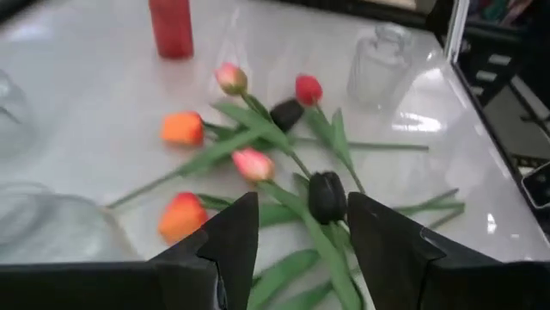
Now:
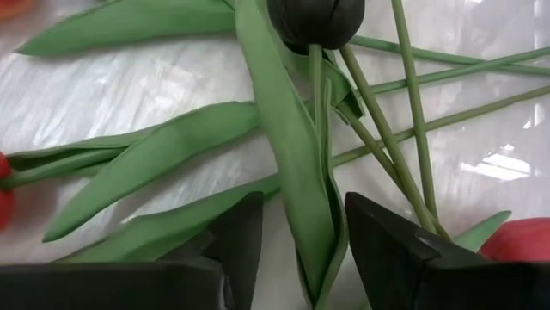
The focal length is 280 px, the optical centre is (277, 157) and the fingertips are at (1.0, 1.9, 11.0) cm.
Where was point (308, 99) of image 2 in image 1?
[334, 244]
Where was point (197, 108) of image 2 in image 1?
[282, 257]
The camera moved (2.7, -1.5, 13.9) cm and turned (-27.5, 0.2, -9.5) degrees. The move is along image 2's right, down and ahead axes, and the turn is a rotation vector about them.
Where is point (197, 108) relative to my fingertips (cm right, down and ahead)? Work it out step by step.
Same point in image 1: (282, 257)
Lens distortion: small
With the camera's turn undone = (282, 257) rotated by (27.5, -0.2, 9.5) degrees = (276, 118)
Shift in x = 276 − 197 = 79 px
Pixels from centre = 276 − 277 = -1 px
Depth = (focal length × move right − pixels from centre × move ahead) ÷ shift = (280 × 2.7 − (-1) × 13.9) ÷ 79 = (756 − (-13.9)) ÷ 79 = 769.9 ÷ 79 = 9.7 cm
Right of the camera = (x − centre x) × depth ÷ focal length = (197 − 277) × 9.7 ÷ 280 = -2.8 cm
Down from the camera = (y − centre y) × depth ÷ focal length = (108 − 157) × 9.7 ÷ 280 = -1.7 cm
Offset = (right, down, depth) − fingertips = (-2.8, -1.7, 9.7) − (1.0, 1.9, 11.0) = (-3.8, -3.6, -1.3) cm
Between the fingers? no
